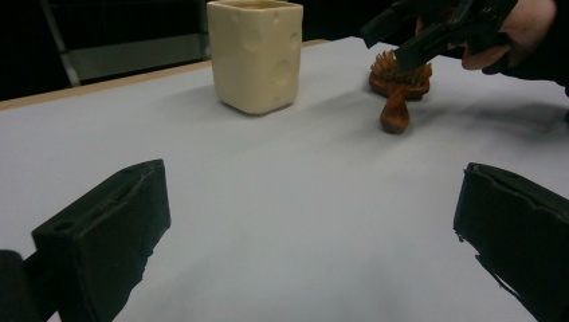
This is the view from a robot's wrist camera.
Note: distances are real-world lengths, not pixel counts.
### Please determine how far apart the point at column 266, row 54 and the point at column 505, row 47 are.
About 0.240 m.

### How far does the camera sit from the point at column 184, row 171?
About 0.247 m.

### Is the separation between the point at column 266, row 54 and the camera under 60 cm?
Yes.

